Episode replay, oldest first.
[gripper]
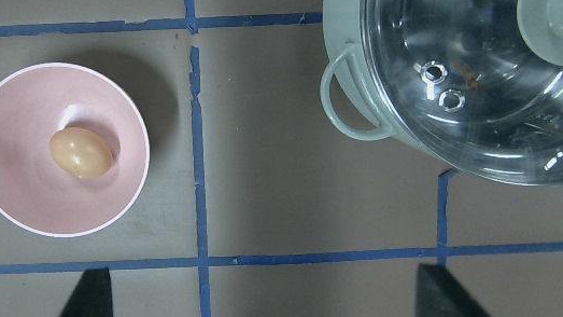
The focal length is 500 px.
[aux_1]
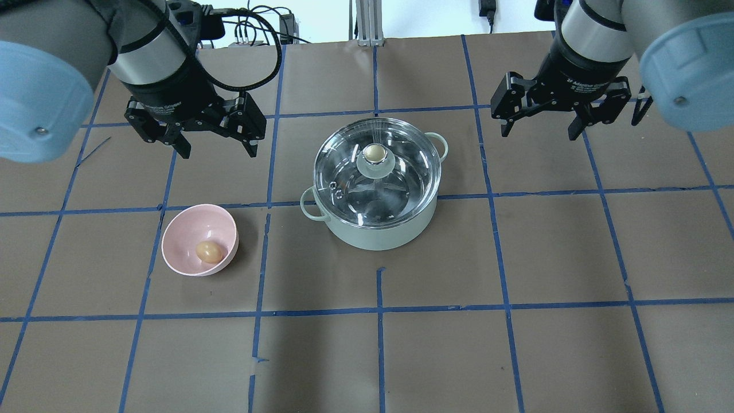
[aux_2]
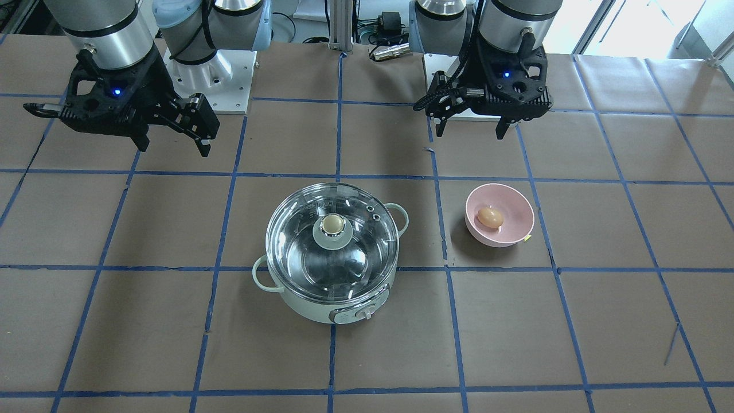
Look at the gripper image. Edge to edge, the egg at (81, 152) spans 0.056 m.
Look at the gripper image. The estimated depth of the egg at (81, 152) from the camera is 0.448 m.
